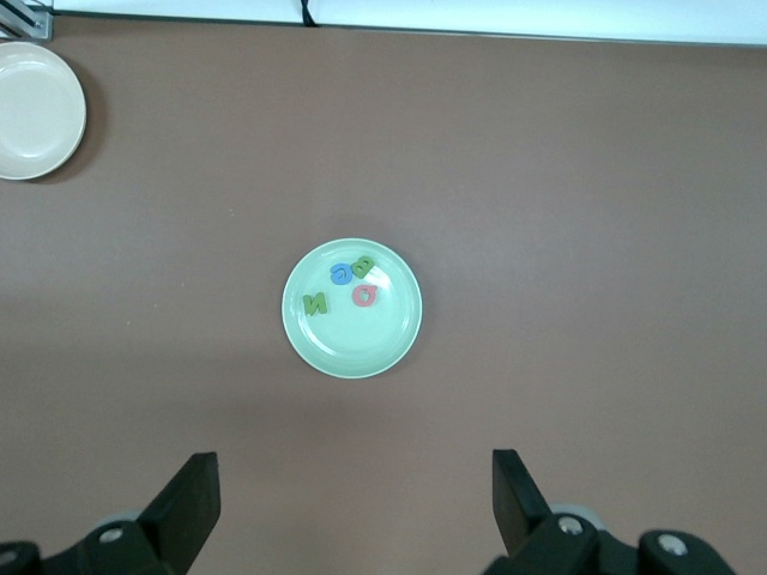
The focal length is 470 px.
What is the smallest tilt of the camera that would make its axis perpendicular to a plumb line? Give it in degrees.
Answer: 88 deg
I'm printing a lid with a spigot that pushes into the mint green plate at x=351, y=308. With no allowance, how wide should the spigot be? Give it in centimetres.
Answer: 18 centimetres
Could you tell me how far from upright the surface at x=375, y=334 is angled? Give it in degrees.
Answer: 88 deg
